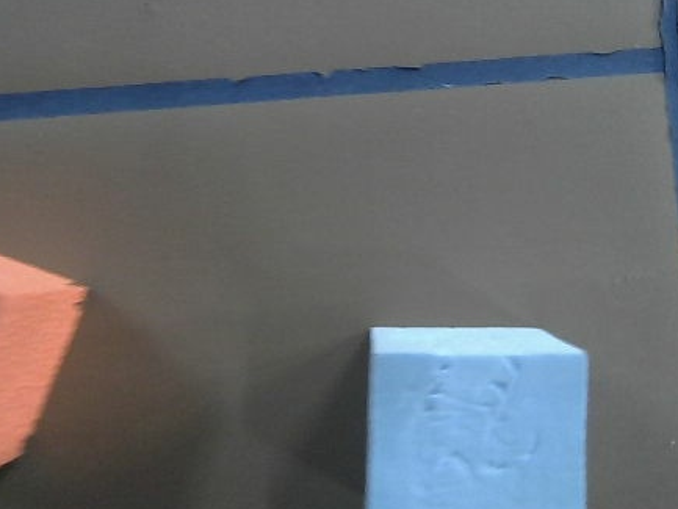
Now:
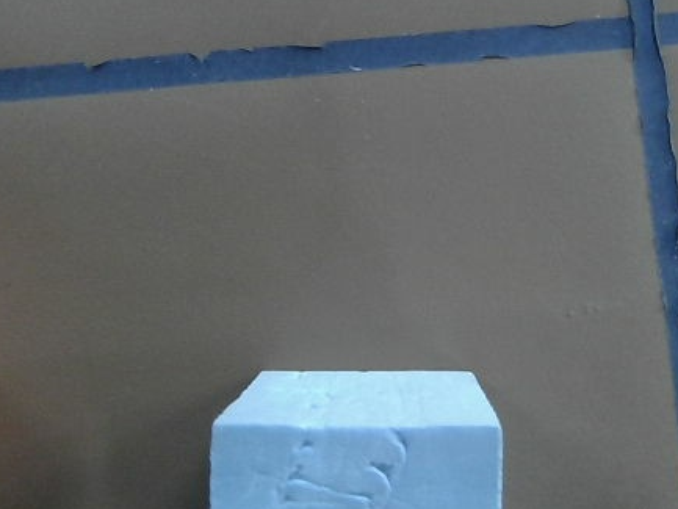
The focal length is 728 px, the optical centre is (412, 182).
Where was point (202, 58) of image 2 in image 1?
[325, 76]
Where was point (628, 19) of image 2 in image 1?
[661, 49]
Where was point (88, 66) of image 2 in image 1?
[234, 80]
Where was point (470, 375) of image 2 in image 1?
[539, 329]
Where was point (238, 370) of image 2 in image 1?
[350, 327]
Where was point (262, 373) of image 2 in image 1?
[373, 329]
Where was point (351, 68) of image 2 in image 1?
[442, 85]
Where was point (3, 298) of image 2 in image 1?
[165, 266]
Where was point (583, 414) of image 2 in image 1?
[624, 361]
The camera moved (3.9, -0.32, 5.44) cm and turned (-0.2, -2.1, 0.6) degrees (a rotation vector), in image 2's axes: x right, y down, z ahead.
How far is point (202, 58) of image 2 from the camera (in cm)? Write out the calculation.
Same point in image 1: (325, 76)
Lens distortion: small
With the camera's turn undone = (325, 76) rotated by (0.2, 2.1, -0.6) degrees = (351, 75)
Shift in x = 351 - 202 = 149 px
Pixels from centre = 351 - 412 = -61 px
Depth = (focal length * move right - pixels from centre * move ahead) / shift = (728 * 3.9 - (-61) * 5.44) / 149 = (2839.2 - (-331.84)) / 149 = 3171.04 / 149 = 21.3 cm
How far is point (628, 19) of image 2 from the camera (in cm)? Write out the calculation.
Same point in image 1: (661, 49)
Lens distortion: small
With the camera's turn undone = (661, 49) rotated by (0.2, 2.1, -0.6) degrees = (690, 42)
Shift in x = 690 - 628 = 62 px
Pixels from centre = 690 - 412 = 278 px
Depth = (focal length * move right - pixels from centre * move ahead) / shift = (728 * 3.9 - 278 * 5.44) / 62 = (2839.2 - 1512.32) / 62 = 1326.88 / 62 = 21.4 cm
